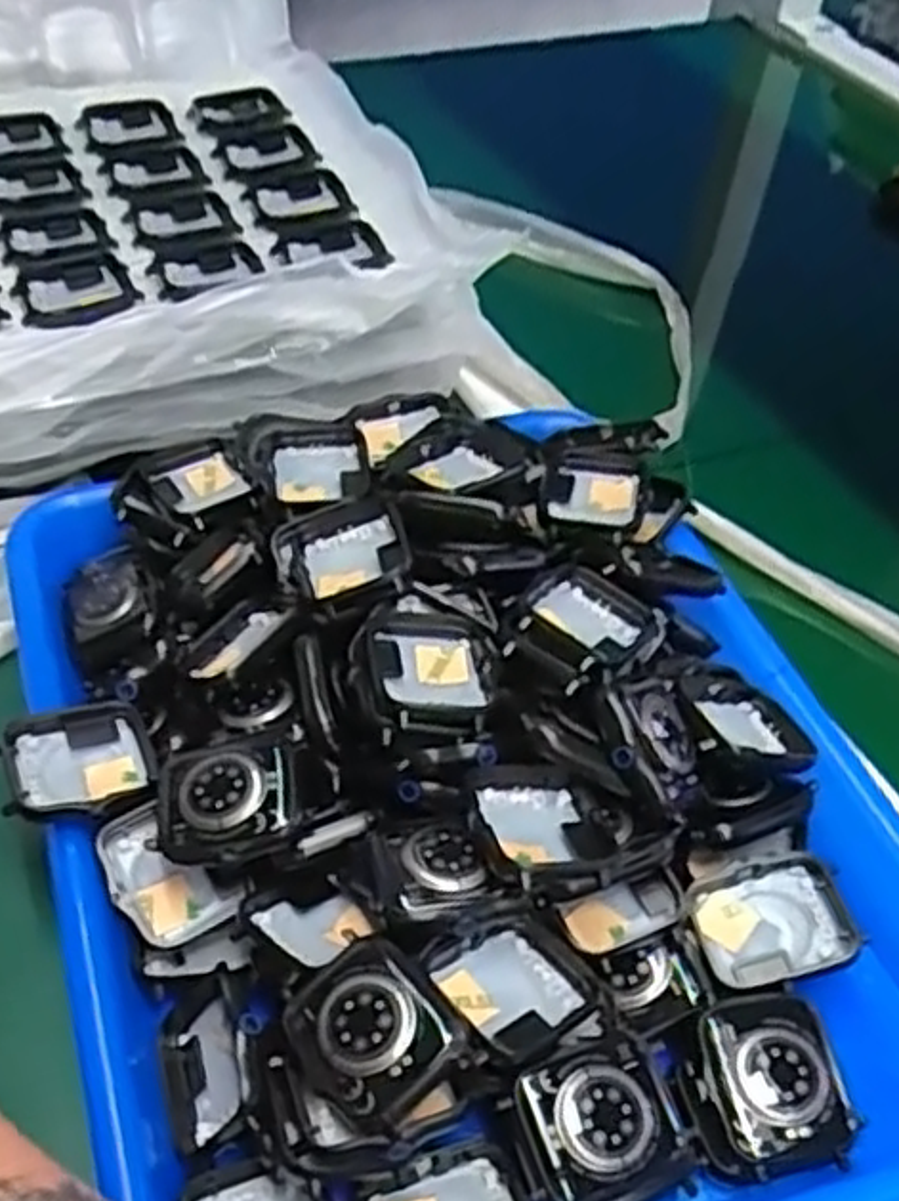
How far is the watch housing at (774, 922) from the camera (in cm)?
32.9
